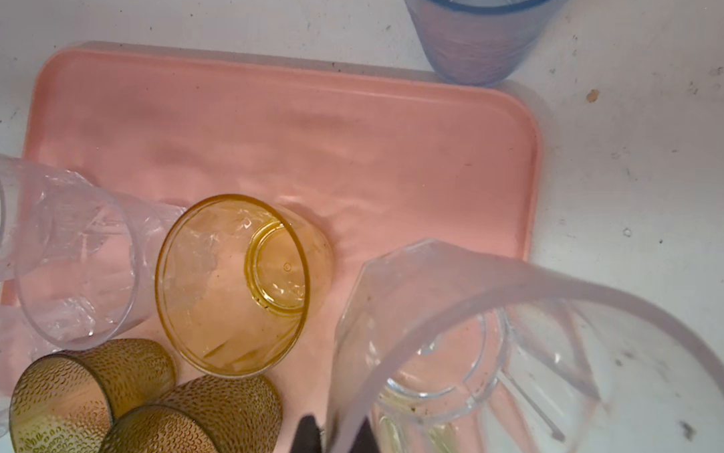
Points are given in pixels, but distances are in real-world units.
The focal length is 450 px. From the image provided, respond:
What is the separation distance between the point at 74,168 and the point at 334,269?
0.227m

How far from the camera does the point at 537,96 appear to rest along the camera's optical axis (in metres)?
0.283

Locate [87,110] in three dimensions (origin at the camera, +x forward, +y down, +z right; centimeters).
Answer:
(34.1, -8.7, -22.2)

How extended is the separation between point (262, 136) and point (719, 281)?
28.9 centimetres

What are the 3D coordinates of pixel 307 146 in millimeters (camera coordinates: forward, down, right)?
(309, -53, -40)

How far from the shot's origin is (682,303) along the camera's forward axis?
0.273 metres

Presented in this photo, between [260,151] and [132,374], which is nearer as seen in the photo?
[132,374]

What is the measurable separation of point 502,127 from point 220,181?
0.197m

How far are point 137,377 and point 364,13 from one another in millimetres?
267

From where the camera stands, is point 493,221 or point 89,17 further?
point 89,17

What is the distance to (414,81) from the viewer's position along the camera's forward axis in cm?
28.6

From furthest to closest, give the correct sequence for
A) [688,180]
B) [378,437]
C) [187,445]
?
[688,180] → [187,445] → [378,437]

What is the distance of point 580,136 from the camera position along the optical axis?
0.918 feet

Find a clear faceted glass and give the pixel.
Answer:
[544,409]

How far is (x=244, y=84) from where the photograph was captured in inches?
12.48

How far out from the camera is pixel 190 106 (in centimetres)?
32.5

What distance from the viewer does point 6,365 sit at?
0.861 ft

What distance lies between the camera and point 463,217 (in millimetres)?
290
